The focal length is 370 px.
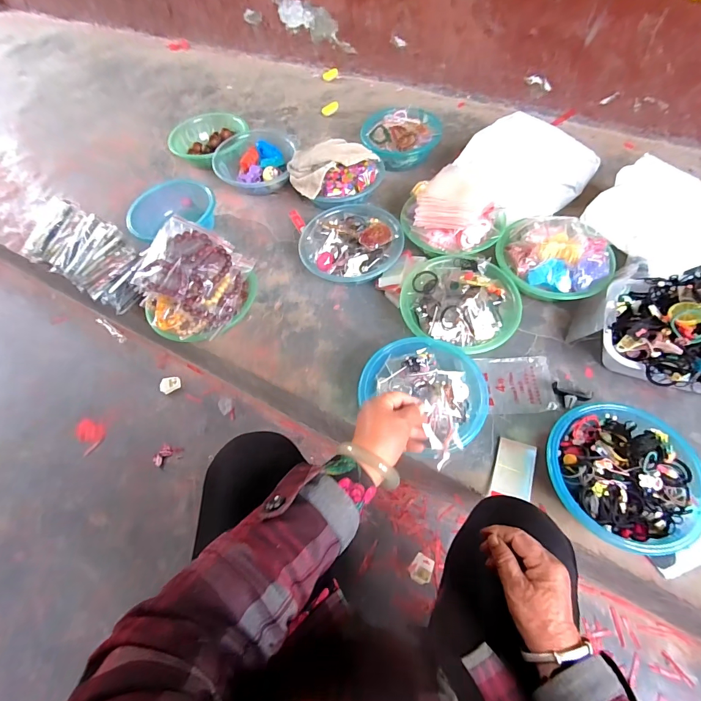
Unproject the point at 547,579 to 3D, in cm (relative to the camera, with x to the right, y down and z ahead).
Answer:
(19.0, 22.1, 34.9)

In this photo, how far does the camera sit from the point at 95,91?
149.6 centimetres

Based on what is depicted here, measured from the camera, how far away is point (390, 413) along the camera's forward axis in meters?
0.411

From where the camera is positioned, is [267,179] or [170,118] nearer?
[267,179]

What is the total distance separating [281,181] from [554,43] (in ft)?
2.844

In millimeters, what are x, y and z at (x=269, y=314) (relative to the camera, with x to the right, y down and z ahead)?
(-184, -82, 862)

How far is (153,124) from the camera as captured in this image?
4.336 feet

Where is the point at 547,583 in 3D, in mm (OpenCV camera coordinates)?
(188, 223, 346)

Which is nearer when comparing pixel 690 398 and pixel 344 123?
pixel 690 398

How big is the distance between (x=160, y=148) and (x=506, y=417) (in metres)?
1.339

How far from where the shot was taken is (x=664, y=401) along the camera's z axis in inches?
27.39

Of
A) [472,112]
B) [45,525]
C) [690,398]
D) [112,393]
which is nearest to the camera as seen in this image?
[690,398]

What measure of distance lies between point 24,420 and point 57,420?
99 millimetres

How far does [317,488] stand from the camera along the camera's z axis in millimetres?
348

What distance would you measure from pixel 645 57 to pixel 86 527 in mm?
1801

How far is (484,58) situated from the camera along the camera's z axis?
1.180 m

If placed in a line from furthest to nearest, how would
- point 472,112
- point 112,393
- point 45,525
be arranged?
point 472,112 > point 112,393 > point 45,525

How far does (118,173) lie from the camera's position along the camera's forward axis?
121.8cm

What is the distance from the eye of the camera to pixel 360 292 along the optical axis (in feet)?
2.855

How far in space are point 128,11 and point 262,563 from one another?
239.5cm

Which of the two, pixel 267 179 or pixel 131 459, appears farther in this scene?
pixel 267 179

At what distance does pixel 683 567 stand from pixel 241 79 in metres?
1.897

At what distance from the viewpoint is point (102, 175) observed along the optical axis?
1.216 meters
